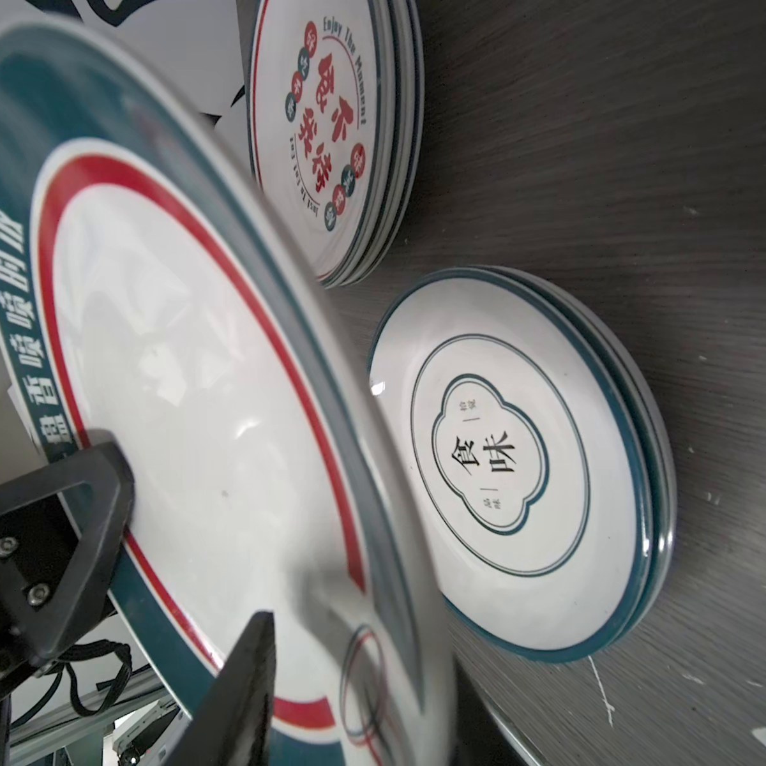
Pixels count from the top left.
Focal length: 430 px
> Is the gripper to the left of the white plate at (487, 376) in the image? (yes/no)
Yes.
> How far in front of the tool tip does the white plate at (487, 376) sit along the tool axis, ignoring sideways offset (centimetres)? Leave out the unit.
12
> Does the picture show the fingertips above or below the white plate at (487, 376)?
Below.
